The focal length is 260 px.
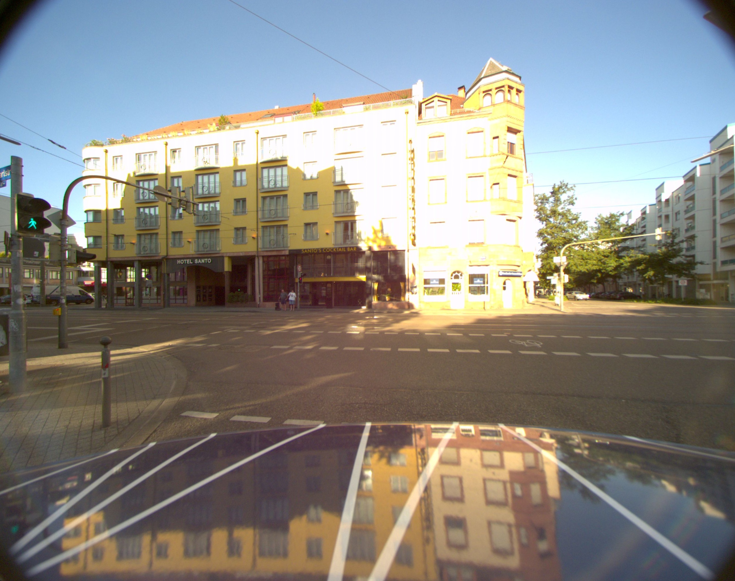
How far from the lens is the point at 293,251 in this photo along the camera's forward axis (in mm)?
23050

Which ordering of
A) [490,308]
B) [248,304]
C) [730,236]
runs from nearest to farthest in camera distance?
[490,308]
[248,304]
[730,236]

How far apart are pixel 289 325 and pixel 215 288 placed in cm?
3064

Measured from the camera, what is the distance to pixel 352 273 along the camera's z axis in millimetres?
22292

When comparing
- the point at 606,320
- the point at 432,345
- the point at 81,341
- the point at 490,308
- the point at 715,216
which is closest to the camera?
the point at 432,345

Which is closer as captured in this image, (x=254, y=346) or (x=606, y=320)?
(x=254, y=346)

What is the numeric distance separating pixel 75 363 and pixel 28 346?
15.2 ft

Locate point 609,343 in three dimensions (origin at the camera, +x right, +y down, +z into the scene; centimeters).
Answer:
(703, 146, 753)

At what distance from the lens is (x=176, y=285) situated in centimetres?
2895

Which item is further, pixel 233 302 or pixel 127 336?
pixel 233 302

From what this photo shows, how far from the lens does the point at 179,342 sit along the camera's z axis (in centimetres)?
873

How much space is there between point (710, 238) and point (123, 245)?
233ft

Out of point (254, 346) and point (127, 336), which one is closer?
point (254, 346)

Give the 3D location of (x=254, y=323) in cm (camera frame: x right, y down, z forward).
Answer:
(-596, 156, 1348)

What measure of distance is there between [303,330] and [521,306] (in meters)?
18.6

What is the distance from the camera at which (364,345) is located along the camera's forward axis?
25.2 ft

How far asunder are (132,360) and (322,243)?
1733cm

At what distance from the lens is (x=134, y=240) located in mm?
26346

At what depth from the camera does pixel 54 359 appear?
20.6 feet

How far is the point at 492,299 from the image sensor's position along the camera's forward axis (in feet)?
66.8

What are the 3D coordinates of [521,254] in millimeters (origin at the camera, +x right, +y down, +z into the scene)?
(12512, -3147, 21115)

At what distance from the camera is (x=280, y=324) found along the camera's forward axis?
12.9 metres

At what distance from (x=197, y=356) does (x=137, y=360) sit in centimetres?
132
